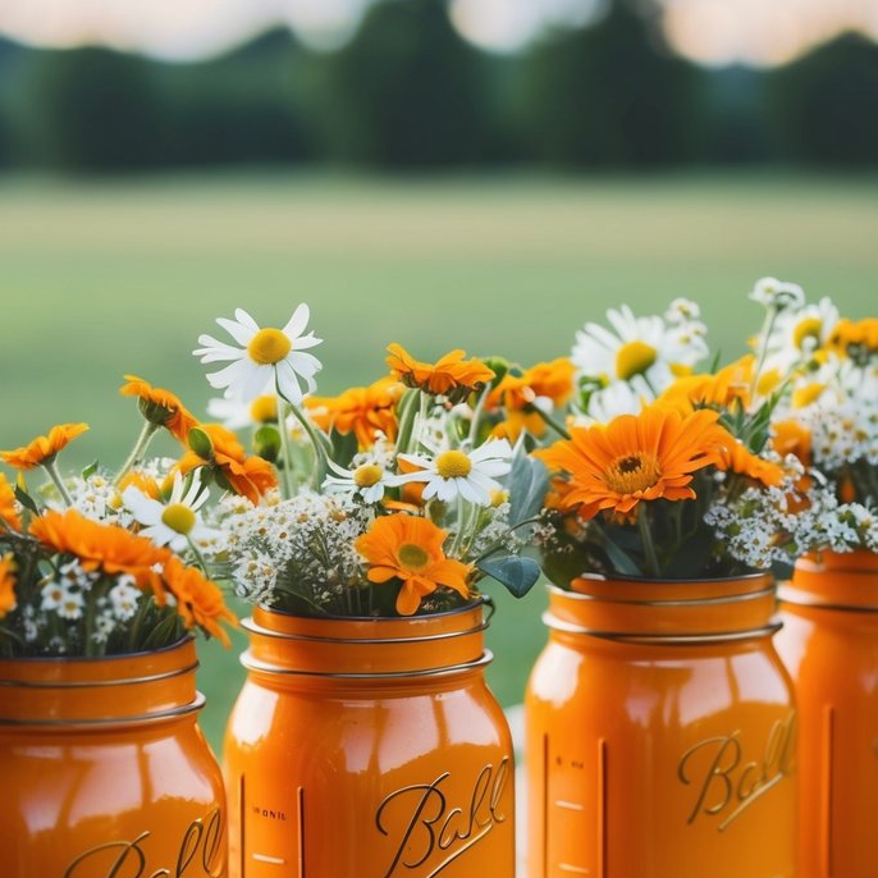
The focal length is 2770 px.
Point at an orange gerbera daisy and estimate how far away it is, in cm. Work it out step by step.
Location: (635, 458)
Edge pixels: (566, 479), (726, 434)
Span in the image = sqrt((726 - 566)**2 + (479 - 434)**2) = 166 px
Actual span ~ 5.0 cm
Depth = focal length * actual span / span in the image = 2770 * 5.0 / 166 = 83.4 cm
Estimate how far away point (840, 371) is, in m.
0.937
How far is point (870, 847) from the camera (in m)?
0.925
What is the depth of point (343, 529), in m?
0.791
